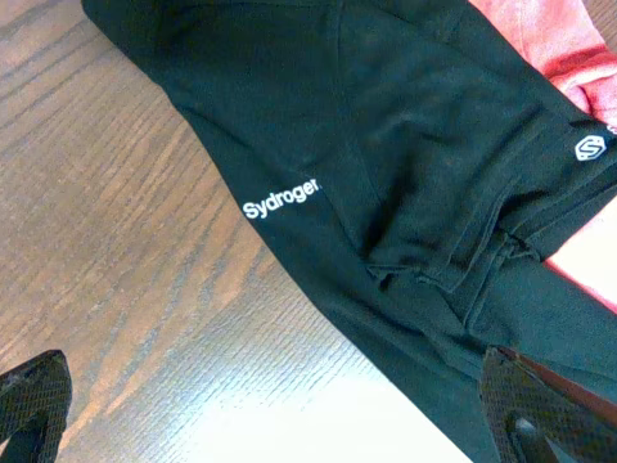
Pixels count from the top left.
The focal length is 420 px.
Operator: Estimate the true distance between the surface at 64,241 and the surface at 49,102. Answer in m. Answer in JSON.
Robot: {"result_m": 0.104}
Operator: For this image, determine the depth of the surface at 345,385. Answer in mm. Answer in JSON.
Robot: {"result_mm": 316}
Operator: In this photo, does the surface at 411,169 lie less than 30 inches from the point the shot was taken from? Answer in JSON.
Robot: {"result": true}
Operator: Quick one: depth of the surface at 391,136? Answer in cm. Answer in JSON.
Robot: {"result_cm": 30.3}
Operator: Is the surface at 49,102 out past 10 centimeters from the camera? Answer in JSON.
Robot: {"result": true}
